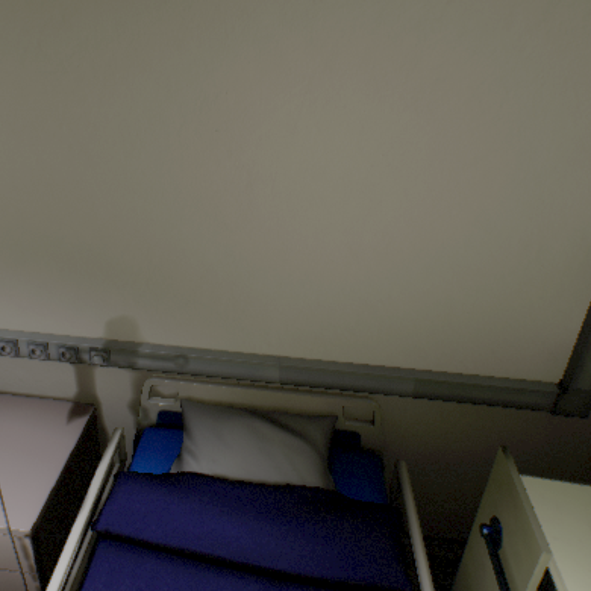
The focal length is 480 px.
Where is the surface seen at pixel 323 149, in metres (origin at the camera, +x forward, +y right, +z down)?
(1.51, 0.09, -0.47)

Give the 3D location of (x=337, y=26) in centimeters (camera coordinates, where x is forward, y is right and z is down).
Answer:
(133, 12, -78)

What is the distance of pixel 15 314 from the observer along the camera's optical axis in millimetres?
1855

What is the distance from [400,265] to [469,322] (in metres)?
0.34

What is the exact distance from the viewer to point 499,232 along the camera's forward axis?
1.66m

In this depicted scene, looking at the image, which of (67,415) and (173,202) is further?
(67,415)

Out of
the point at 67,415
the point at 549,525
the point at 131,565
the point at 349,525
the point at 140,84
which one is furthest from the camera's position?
the point at 67,415

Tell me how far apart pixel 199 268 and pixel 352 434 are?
917mm

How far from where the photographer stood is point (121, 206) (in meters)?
1.61

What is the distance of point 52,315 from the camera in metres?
1.86

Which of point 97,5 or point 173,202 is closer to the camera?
point 97,5

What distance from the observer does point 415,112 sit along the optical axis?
4.78ft

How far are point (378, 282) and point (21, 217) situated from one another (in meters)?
1.30

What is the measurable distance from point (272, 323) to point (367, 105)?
2.80 feet

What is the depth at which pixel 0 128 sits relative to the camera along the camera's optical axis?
146 centimetres

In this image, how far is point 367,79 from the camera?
141cm

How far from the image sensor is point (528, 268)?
1.73 metres

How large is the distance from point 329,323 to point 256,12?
1089 mm

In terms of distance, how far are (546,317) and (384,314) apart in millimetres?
544

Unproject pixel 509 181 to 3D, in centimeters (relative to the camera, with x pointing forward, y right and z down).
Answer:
(157, 66, -37)

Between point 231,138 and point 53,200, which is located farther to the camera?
point 53,200

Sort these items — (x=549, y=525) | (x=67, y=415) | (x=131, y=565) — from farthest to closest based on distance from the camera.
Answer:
(x=67, y=415)
(x=131, y=565)
(x=549, y=525)

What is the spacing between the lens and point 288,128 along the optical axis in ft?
4.84
